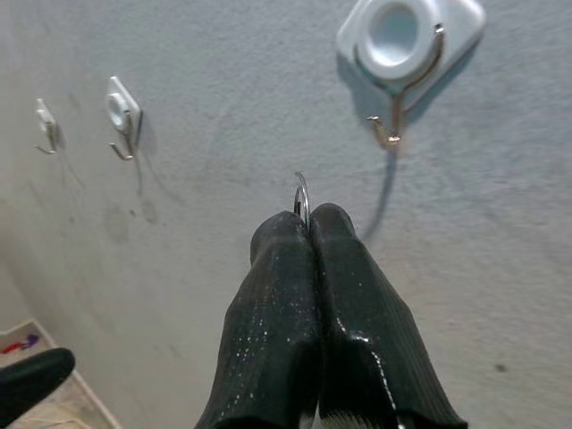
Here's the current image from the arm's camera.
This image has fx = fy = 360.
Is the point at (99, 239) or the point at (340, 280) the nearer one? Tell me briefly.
Going with the point at (340, 280).

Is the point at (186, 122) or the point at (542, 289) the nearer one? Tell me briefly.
Going with the point at (542, 289).

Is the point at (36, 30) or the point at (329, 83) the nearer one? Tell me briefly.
Going with the point at (329, 83).

